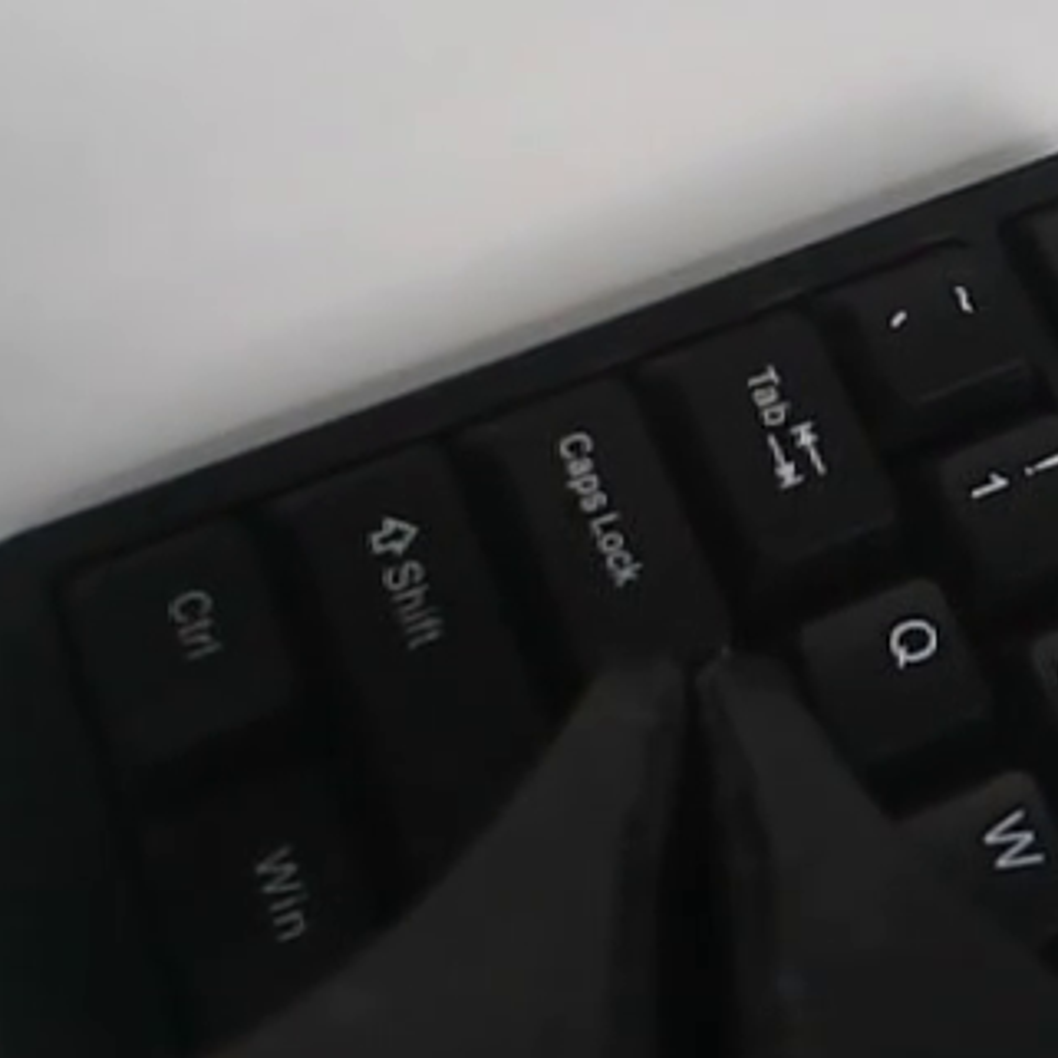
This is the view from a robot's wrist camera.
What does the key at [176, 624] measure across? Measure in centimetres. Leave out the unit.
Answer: 1.8
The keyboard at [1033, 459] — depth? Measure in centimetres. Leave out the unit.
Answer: 15.5
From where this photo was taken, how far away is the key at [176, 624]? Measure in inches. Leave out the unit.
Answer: 5.8
